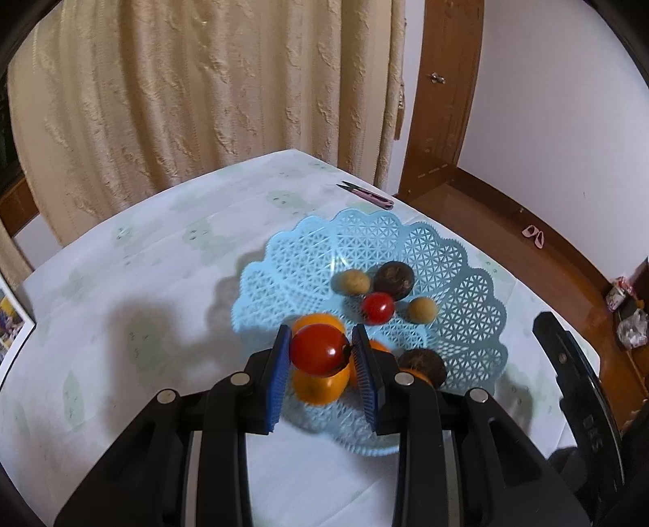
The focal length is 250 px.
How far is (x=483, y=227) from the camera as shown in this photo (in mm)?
1686

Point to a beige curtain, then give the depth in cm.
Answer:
[203,101], 45.4 cm

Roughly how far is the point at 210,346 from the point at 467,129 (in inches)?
96.49

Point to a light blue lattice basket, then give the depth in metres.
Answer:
(459, 259), 0.217 metres

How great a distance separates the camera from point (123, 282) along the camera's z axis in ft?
0.78

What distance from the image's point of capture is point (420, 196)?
1.86 m

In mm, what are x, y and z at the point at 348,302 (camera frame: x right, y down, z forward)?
(23, 37, 233)

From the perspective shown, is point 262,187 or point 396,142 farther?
point 396,142

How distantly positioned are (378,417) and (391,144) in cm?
101.3

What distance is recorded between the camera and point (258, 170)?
429mm

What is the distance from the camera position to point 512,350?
19.4 centimetres

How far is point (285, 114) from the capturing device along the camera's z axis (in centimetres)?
63.2

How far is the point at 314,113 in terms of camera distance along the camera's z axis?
697 mm

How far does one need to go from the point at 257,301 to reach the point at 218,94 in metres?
0.52

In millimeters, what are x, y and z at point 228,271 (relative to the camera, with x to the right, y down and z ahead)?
(-105, 9, 260)

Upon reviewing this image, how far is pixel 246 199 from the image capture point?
1.175 feet

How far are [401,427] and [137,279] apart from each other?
0.31 meters

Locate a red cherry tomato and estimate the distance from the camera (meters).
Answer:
[316, 348], 0.105 meters

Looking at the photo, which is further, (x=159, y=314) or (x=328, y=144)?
(x=328, y=144)

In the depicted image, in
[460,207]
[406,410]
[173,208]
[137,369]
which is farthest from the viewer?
[460,207]
